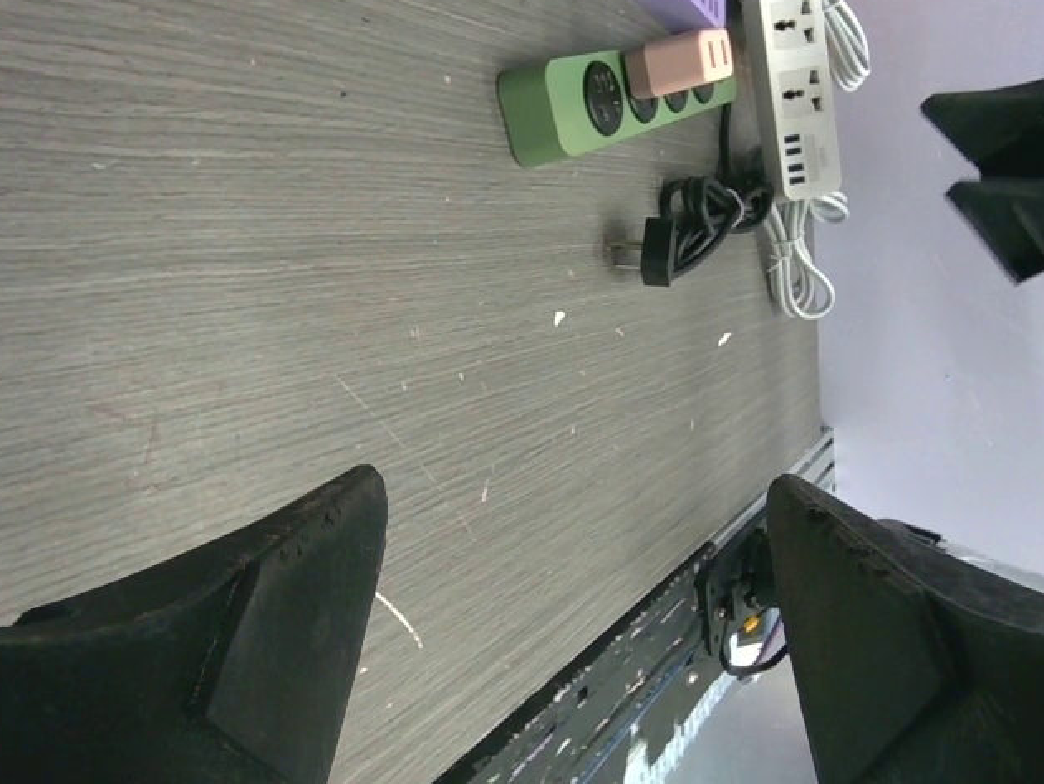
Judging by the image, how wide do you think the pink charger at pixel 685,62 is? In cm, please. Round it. About 3 centimetres
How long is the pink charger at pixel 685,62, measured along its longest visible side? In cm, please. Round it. About 6 centimetres
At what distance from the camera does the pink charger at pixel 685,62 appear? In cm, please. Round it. About 36 centimetres
